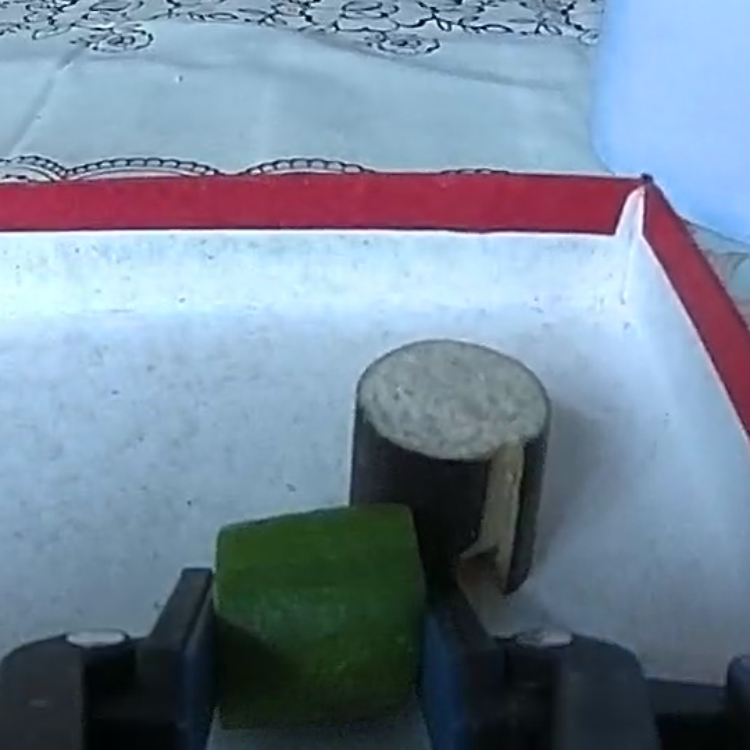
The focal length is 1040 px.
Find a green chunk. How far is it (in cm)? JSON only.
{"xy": [320, 595], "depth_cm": 13.0}
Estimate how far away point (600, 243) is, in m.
0.248
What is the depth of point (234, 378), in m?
0.234
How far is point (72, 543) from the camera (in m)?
0.195
